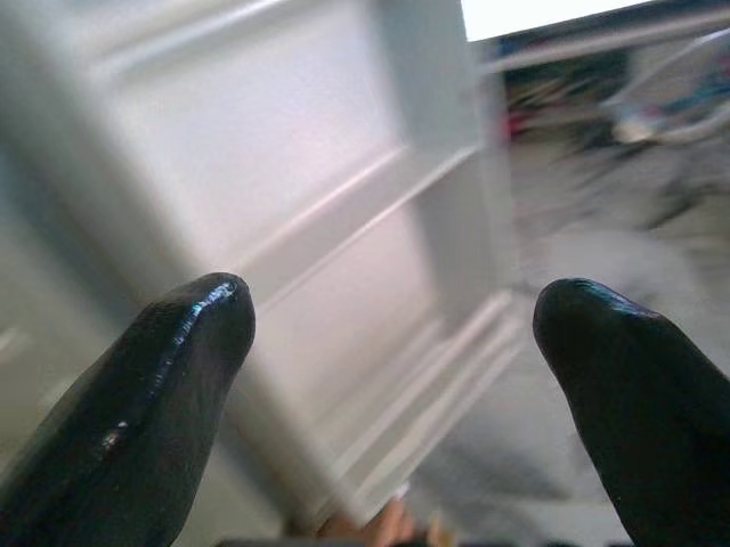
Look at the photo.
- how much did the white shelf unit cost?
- can't tell from the photo
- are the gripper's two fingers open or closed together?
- they're open, with a wide gap between them.
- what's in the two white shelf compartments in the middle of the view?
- nothing that can be seen, they look empty.
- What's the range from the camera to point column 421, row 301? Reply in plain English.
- It's about 64.5 cm away.
